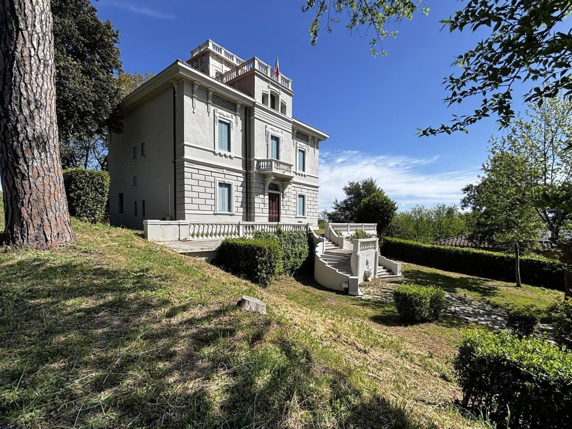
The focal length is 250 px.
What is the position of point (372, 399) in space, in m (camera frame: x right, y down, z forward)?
(0.86, 1.84, 2.45)

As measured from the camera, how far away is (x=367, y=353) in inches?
156

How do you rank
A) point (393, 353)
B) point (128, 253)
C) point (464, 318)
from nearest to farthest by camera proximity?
point (393, 353) → point (128, 253) → point (464, 318)

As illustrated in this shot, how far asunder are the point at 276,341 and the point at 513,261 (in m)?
20.3

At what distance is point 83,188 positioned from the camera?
1096 cm

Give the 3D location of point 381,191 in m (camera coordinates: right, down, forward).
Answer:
(12.85, -3.18, 32.98)

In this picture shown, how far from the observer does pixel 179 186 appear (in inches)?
549

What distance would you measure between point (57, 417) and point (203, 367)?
106 cm

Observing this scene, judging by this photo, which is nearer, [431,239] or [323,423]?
[323,423]

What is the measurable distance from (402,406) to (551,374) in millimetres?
1652

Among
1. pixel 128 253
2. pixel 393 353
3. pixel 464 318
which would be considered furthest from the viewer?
pixel 464 318

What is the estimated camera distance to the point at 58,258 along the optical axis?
4.99 metres

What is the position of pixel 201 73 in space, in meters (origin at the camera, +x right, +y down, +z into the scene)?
(-4.66, -7.83, 13.80)

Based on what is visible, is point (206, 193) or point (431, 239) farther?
point (431, 239)

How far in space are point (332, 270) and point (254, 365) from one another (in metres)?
10.7

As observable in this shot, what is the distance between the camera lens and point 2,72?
5137mm

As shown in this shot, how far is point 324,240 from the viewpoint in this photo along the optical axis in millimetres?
16428

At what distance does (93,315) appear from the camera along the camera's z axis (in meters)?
3.22

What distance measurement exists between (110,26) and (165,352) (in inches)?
868

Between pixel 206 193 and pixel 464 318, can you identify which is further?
pixel 206 193

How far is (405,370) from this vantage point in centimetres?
382

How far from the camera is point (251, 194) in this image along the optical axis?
1701 centimetres

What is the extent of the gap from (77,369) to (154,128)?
637 inches
